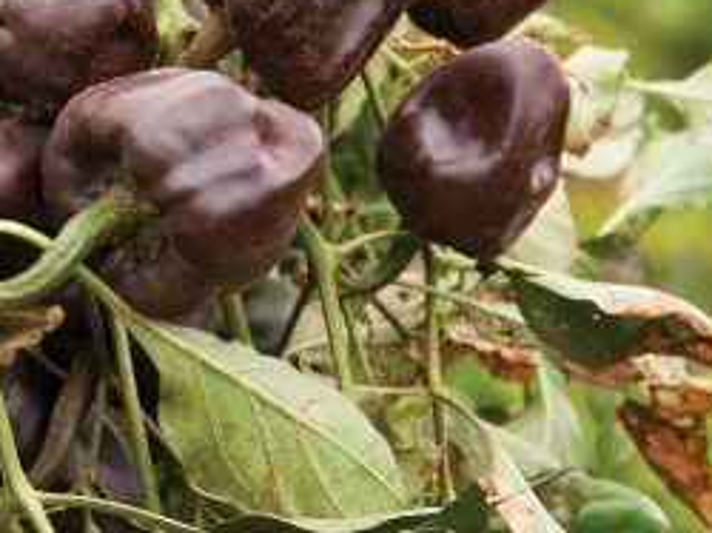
### Now find how far the sunlit leaf at pixel (266, 431) is from the spot at pixel (200, 263).
about 5.2 cm

### Guess how far the spot at pixel (459, 89) is from the lens.
about 84.2 cm

### How far away from the viewer does the spot at pixel (200, 263) sit?
about 78.4 cm

### Tell me the distance between the spot at pixel (72, 55) and the spot at pixel (488, 32).
about 11.9 cm

### Can you tell how far the sunlit leaf at pixel (266, 431) is from the camera?
about 81.1 cm

